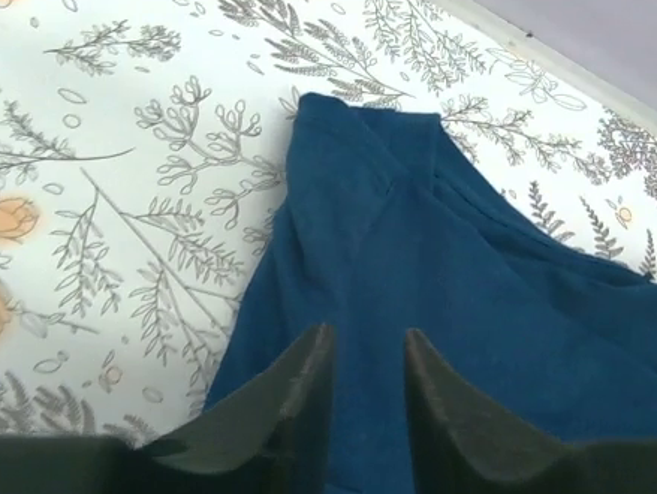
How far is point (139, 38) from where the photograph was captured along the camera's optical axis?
0.883 ft

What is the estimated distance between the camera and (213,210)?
0.26 m

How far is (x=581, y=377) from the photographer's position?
0.843 ft

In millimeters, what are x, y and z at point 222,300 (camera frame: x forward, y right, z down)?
(245, -43, 22)

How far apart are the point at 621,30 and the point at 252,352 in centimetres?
26.5

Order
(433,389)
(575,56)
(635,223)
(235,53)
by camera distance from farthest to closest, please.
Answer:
(575,56)
(635,223)
(235,53)
(433,389)

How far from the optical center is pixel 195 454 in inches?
2.78

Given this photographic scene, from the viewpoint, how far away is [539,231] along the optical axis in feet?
0.90

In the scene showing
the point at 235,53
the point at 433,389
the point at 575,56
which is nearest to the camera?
the point at 433,389

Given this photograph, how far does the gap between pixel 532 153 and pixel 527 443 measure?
0.823ft

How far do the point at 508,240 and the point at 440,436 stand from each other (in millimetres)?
202

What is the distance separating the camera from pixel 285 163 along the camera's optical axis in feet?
0.88

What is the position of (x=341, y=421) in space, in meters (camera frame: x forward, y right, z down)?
(0.236, 0.006, 0.071)

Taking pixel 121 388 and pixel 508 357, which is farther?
pixel 508 357

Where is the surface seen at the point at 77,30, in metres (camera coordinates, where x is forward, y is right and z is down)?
(0.264, -0.108, -0.093)

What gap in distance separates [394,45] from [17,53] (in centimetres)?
17.0

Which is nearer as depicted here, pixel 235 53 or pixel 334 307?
pixel 334 307

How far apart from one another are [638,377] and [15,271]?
0.878 feet

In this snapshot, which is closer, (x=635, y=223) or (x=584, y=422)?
(x=584, y=422)

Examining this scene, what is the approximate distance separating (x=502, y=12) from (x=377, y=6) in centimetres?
8.0

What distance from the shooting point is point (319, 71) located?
0.28 m

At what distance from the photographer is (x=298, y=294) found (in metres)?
0.23

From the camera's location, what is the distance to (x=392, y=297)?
25.2 centimetres
